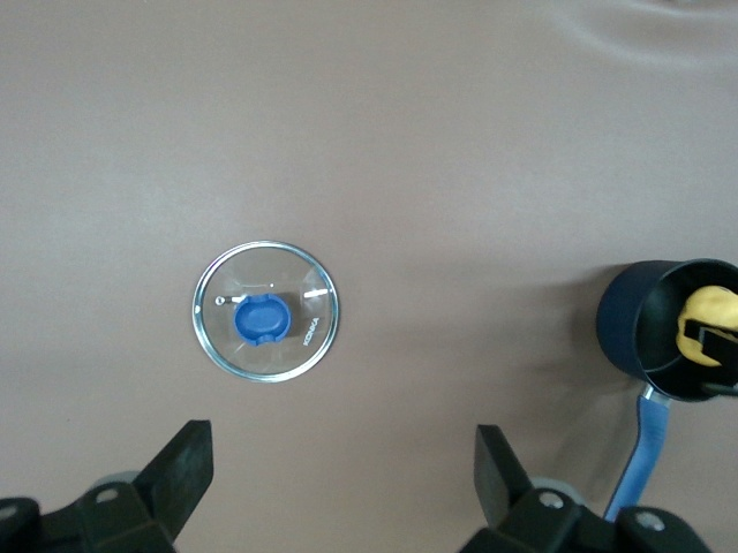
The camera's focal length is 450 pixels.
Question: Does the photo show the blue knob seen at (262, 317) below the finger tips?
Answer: No.

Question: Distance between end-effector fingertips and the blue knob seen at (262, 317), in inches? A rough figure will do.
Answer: 14 in.

